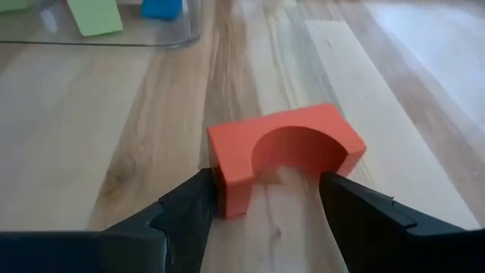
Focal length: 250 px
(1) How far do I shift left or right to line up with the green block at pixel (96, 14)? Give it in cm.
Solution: 12.4 centimetres left
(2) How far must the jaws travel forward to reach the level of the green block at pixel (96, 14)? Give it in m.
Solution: Around 0.107 metres
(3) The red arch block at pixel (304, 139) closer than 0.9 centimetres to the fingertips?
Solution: Nope
